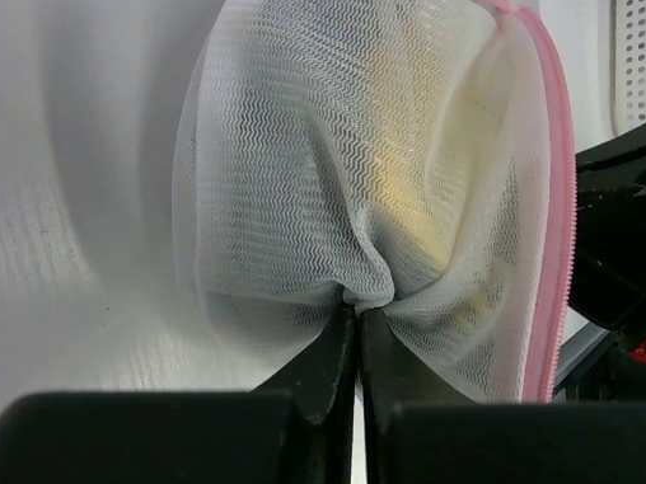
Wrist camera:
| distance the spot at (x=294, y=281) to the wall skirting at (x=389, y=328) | not in frame |
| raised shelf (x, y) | not in the image |
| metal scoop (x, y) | metal scoop not found |
| line length the spot at (x=333, y=93) to the spot at (x=407, y=244) | 4.4 centimetres |
| the spot at (x=598, y=393) depth estimate | 44.6 centimetres |
